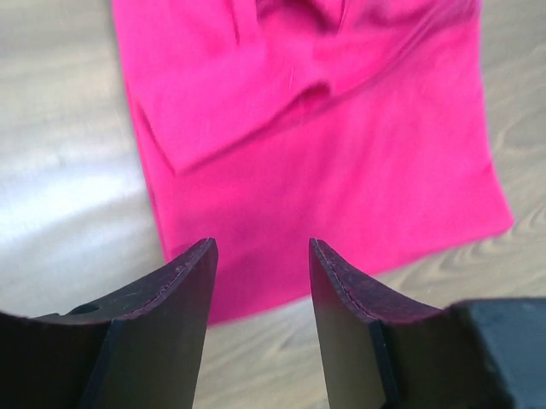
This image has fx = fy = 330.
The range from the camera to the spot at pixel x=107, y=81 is 17.6 cm.
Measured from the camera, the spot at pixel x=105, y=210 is 17.7 cm away.
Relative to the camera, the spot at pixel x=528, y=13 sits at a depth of 25.3 cm.
